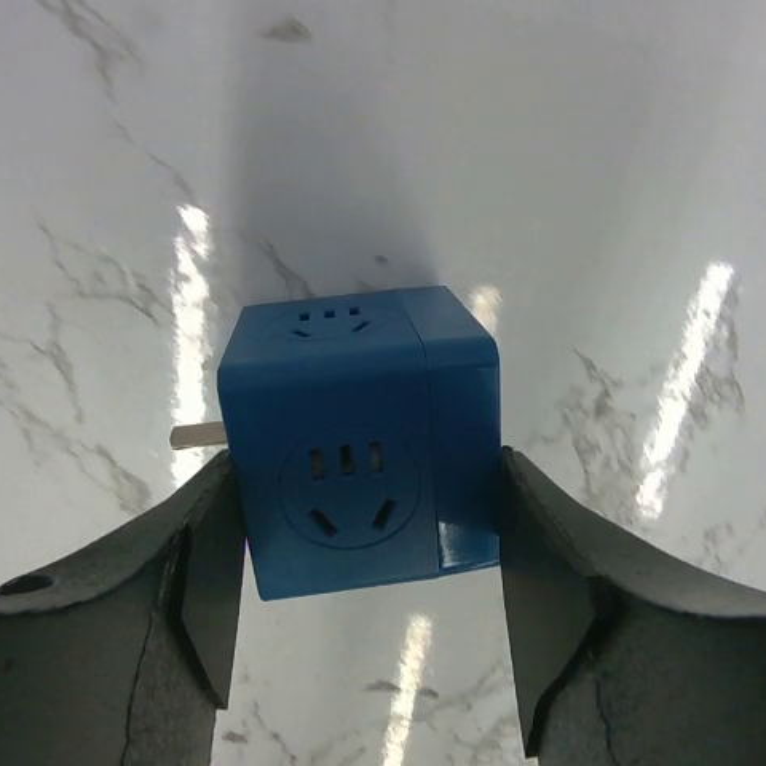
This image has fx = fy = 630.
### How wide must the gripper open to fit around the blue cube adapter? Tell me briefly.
About 5.6 cm across.

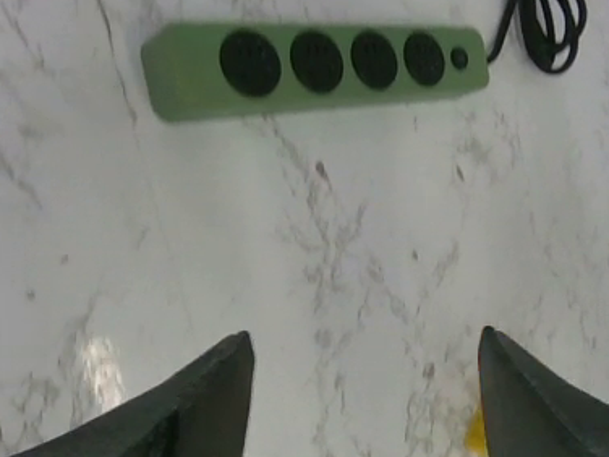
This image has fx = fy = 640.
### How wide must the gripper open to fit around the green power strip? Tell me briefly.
About 4.7 cm across.

